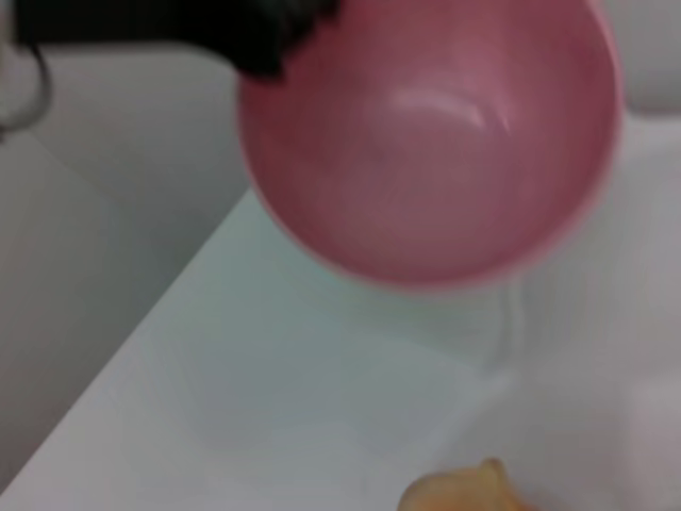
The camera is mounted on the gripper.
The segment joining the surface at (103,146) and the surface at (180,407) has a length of 58.6 cm.
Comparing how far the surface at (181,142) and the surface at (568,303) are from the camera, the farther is the surface at (181,142).
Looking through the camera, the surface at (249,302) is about 60.4 cm away.
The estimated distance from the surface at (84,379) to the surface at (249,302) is 78.6 cm.
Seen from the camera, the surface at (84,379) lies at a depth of 124.5 cm.
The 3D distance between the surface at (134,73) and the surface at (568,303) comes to 62.5 cm.
